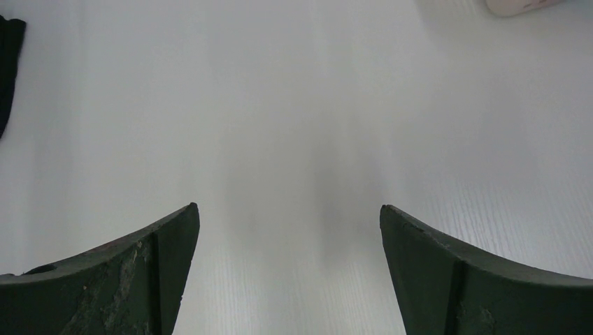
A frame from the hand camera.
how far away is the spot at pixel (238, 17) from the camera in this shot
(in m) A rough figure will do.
0.36 meters.

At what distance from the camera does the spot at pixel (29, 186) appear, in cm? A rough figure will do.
42 centimeters.

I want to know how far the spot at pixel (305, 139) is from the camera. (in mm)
305 millimeters.

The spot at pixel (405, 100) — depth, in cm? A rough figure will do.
28 centimeters.

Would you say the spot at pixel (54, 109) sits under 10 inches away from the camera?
Nope.

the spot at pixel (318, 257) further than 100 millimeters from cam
Yep.

